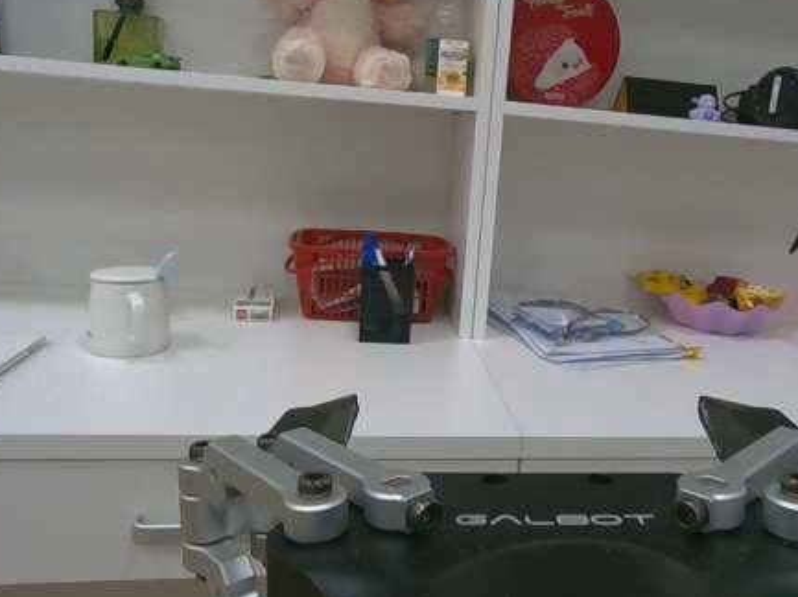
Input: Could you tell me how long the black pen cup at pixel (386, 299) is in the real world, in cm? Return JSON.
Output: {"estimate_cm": 11.6}
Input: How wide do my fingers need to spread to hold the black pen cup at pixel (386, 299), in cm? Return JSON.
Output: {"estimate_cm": 7.0}
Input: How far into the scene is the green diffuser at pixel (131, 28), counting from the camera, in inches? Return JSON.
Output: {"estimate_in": 42.5}
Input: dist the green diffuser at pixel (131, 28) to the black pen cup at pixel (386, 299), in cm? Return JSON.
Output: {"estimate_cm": 57.4}
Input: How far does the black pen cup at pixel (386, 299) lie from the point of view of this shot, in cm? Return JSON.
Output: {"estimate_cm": 98.7}
